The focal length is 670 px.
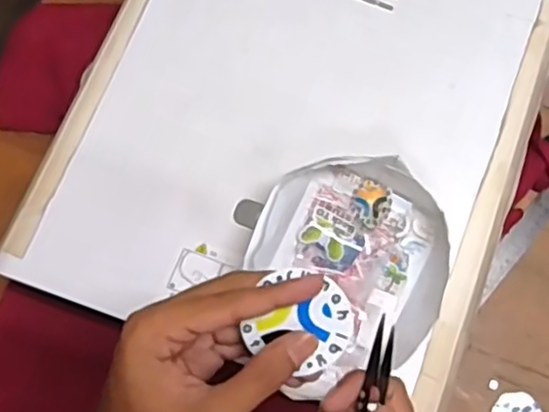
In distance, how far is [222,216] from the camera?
59.0cm

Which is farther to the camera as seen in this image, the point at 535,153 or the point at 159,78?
the point at 535,153

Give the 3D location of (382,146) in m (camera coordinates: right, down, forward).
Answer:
(0.099, -0.054, 0.606)

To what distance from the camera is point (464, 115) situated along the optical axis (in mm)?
613

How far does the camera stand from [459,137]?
23.94 inches

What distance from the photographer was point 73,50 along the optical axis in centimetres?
79.7

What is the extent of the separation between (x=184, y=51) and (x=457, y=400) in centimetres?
45.5

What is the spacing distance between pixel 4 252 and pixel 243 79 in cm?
25.3

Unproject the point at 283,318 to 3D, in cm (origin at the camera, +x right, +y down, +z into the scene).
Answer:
(0.5, 5.9, 35.8)

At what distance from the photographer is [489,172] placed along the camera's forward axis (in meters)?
0.595

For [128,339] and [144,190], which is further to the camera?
[144,190]

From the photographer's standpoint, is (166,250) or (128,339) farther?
(166,250)

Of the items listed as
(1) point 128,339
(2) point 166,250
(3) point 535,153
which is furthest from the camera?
(3) point 535,153

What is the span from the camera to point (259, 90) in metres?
0.619

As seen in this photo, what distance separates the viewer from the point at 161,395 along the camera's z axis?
1.108ft

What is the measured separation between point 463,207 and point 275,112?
191mm

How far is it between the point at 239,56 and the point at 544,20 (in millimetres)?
299

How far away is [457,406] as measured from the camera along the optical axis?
704mm

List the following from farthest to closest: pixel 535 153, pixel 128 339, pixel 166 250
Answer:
pixel 535 153
pixel 166 250
pixel 128 339

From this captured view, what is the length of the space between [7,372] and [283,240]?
0.307 metres

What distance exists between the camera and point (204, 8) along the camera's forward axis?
639mm

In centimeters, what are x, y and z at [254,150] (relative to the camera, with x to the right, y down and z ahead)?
(-1.7, -5.0, 60.3)

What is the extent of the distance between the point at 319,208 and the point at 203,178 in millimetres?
107
